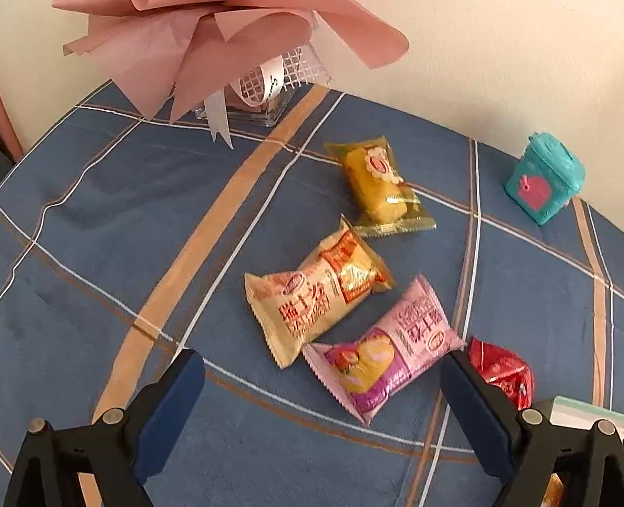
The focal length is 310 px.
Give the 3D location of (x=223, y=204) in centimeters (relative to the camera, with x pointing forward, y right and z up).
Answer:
(26.7, -8.0, 4.5)

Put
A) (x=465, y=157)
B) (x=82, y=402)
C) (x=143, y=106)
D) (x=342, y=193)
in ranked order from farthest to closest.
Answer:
(x=465, y=157), (x=342, y=193), (x=143, y=106), (x=82, y=402)

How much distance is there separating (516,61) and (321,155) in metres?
0.287

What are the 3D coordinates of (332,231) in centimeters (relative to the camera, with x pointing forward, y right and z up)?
(25.9, 1.7, 1.9)

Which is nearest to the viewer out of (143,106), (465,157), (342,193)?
(143,106)

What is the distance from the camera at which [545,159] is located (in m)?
0.249

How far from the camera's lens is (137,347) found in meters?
0.191

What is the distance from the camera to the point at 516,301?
0.237m

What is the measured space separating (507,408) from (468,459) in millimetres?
159

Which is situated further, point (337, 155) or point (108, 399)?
point (337, 155)

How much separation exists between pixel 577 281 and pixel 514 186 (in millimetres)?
141

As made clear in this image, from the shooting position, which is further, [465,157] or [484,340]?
[465,157]

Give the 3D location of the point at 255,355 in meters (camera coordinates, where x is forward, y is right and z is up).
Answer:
(0.200, -0.039, -0.071)

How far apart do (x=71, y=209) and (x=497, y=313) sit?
0.440m

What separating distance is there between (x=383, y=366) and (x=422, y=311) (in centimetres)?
4.8

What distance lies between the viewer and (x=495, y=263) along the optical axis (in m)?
0.257

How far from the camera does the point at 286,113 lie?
1.159 ft

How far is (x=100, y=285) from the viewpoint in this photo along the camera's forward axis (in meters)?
0.212

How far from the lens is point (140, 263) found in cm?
22.8

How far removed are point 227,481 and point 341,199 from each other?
0.251 metres

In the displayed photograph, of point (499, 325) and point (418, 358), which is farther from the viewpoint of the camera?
point (499, 325)

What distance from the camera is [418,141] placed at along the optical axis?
0.346m

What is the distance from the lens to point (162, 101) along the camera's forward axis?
22.5 centimetres
